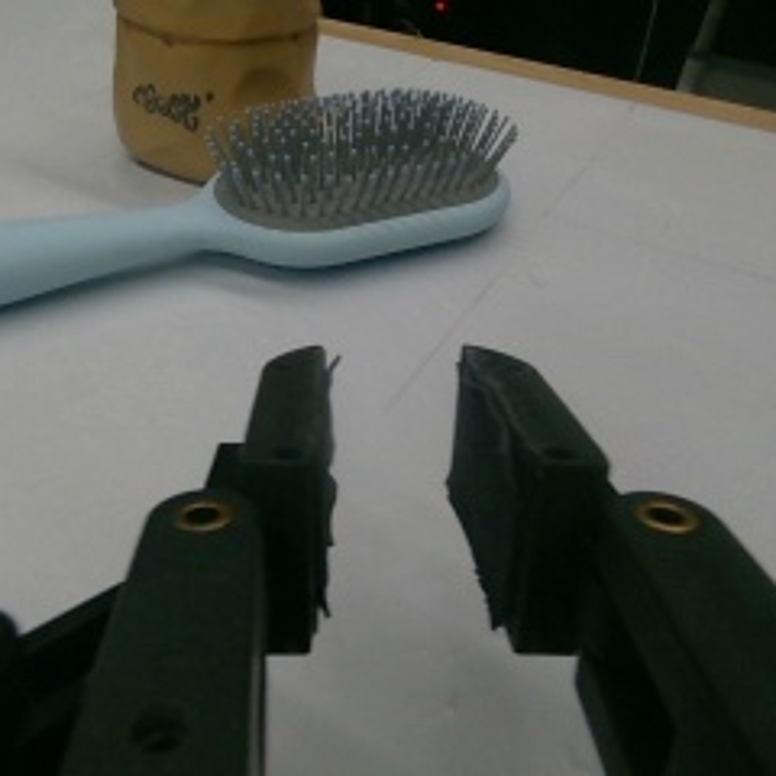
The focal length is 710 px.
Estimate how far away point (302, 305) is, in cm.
22.9
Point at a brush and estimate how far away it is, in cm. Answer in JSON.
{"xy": [357, 176], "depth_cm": 23.3}
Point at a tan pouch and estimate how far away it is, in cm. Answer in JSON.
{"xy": [215, 56], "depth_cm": 25.1}
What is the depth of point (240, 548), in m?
0.067
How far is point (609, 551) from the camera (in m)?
0.071
